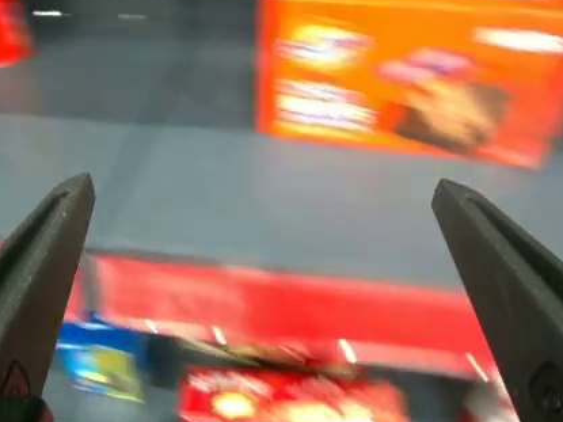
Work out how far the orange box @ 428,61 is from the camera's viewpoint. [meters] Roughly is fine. Depth: 0.29 meters.
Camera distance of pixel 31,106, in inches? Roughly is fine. That's 13 inches.
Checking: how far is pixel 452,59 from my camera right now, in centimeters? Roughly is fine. Around 29 centimeters.
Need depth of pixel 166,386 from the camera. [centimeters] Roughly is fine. Maybe 58 centimeters.
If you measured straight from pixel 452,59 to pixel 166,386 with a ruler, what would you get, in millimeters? Approximately 510 millimeters.
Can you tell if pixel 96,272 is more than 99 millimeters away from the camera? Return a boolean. true
